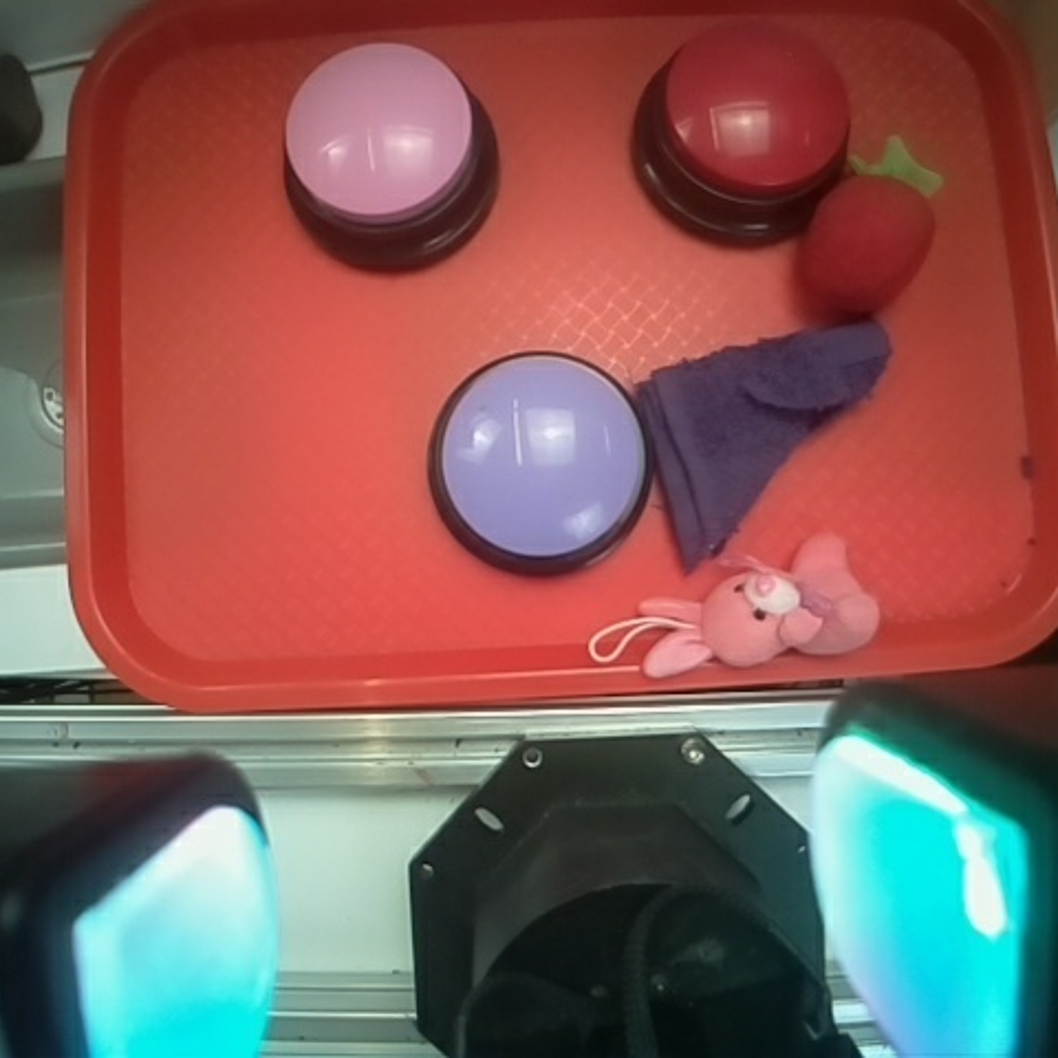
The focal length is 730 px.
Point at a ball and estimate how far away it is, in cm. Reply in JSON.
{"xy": [865, 245], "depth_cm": 26.2}
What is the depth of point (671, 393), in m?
0.28
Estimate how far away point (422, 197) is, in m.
0.27
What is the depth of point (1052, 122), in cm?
29.2
